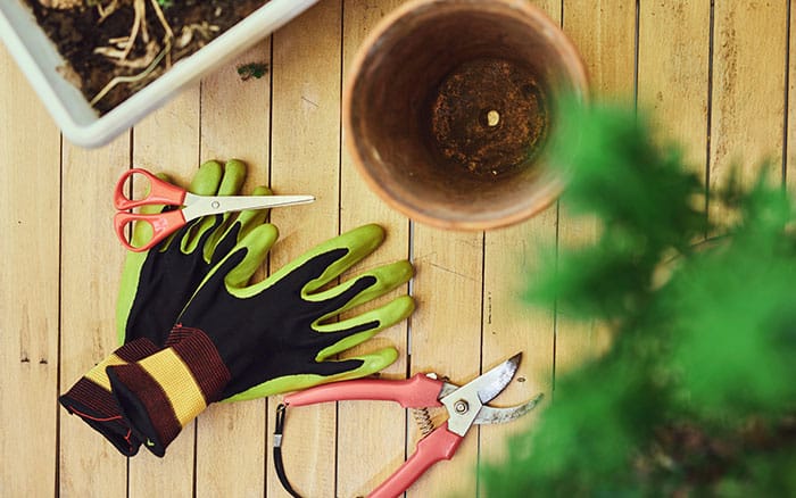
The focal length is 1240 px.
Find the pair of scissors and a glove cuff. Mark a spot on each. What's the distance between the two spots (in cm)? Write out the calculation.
Pair of scissors: at (182, 205), depth ≈ 92.4 cm
Glove cuff: at (168, 387), depth ≈ 91.3 cm
Difference across the image ≈ 13.5 cm
Depth difference = 92.4 - 91.3 = 1.1 cm
Distance = √(difference across the image² + depth difference²) = √(13.5² + 1.1²) = 13.5 cm
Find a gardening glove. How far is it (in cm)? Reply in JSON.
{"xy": [262, 332], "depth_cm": 92.5}
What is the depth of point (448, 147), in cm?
86.9
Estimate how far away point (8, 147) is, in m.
0.969
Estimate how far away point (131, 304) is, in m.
0.946
